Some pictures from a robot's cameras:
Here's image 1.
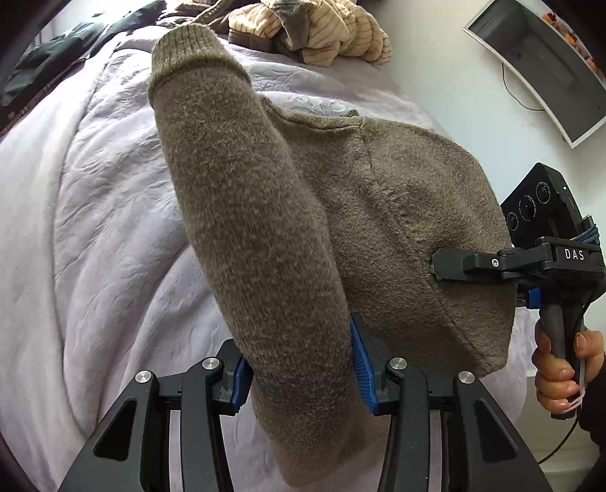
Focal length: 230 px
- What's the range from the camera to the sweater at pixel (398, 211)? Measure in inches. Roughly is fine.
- 5 inches
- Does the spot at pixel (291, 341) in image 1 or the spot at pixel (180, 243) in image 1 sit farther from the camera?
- The spot at pixel (180, 243) in image 1
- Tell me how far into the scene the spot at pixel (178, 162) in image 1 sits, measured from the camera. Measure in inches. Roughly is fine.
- 3 inches
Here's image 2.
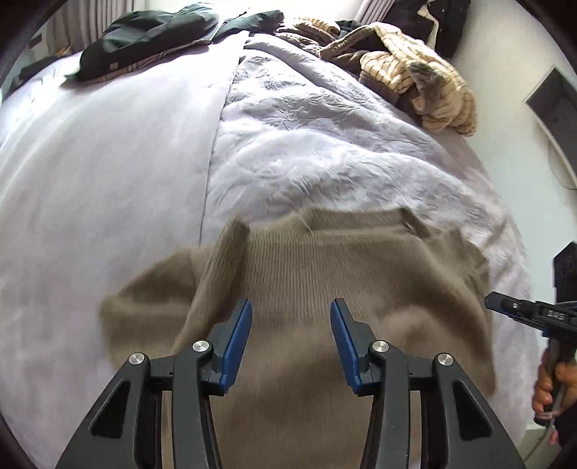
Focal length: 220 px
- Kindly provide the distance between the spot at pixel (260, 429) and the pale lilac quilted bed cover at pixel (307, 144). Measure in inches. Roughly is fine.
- 13 inches
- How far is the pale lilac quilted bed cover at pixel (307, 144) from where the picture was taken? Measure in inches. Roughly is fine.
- 11 inches
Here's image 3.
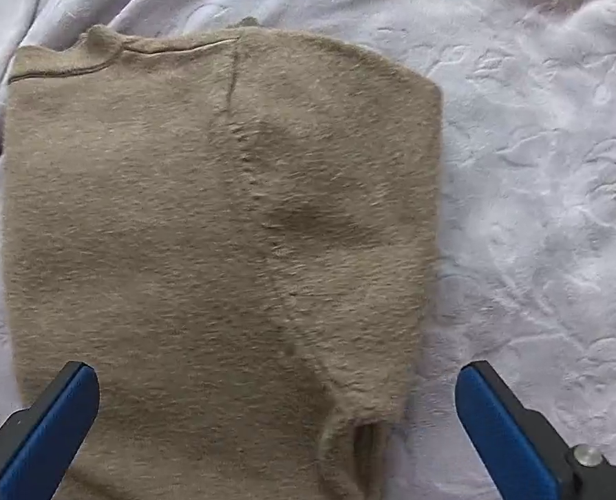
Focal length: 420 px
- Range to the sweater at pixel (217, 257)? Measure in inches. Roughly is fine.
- 7 inches
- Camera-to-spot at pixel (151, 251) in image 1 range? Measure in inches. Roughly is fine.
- 7 inches
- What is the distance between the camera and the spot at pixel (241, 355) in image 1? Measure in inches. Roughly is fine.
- 3 inches
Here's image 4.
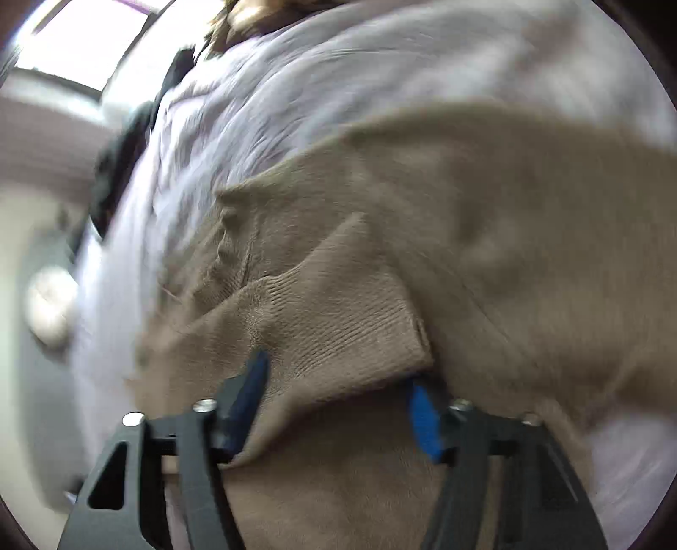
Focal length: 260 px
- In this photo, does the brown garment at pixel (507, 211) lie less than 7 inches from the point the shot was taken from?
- Yes
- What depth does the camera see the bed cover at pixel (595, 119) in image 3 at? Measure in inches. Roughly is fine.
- 7 inches
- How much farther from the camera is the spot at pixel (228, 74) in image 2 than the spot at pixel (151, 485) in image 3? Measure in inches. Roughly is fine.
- 5 inches
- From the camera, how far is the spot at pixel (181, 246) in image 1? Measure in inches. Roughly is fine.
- 7 inches
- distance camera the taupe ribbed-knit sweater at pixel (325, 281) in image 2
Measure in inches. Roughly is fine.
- 8 inches
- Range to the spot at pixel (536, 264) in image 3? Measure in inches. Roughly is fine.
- 7 inches
